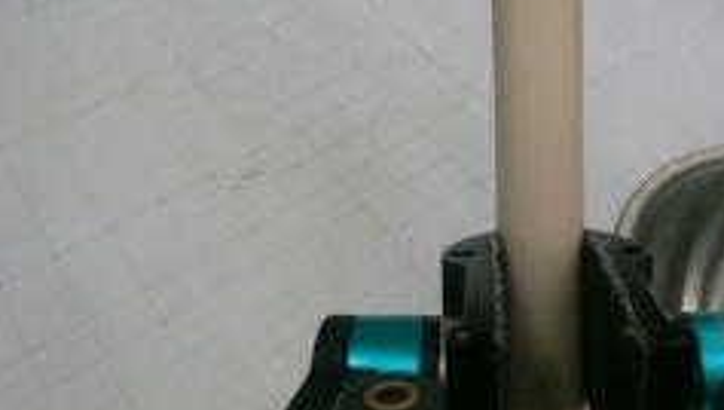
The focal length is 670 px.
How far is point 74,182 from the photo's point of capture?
33.2 centimetres

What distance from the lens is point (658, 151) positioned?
294 millimetres

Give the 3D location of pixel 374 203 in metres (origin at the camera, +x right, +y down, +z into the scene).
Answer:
(0.006, 0.000, 0.299)

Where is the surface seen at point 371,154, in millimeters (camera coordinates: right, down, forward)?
(5, -23, 317)

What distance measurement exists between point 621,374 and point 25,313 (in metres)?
0.271

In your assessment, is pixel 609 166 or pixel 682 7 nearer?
pixel 609 166

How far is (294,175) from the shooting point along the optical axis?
1.035 ft

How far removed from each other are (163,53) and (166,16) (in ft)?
0.105

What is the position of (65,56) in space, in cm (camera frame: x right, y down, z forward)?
(-15.5, -7.7, 39.2)

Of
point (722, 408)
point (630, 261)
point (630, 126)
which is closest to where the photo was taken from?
point (722, 408)

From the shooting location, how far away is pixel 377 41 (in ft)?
1.206

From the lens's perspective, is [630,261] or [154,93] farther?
[154,93]

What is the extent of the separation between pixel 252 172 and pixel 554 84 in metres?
0.240

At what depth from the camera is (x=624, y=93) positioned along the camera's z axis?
0.319 metres

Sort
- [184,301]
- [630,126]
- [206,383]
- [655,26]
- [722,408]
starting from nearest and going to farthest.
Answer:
[722,408] → [206,383] → [184,301] → [630,126] → [655,26]

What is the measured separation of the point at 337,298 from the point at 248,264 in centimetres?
4.3

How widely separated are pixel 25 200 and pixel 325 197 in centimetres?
13.6

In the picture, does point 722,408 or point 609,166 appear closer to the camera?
point 722,408

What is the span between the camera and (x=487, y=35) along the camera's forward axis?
1.180 feet

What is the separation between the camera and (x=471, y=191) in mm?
295

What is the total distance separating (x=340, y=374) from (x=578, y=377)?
40 mm

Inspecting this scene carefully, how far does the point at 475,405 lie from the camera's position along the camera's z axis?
7.4 cm

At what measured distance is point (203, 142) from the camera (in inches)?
13.24
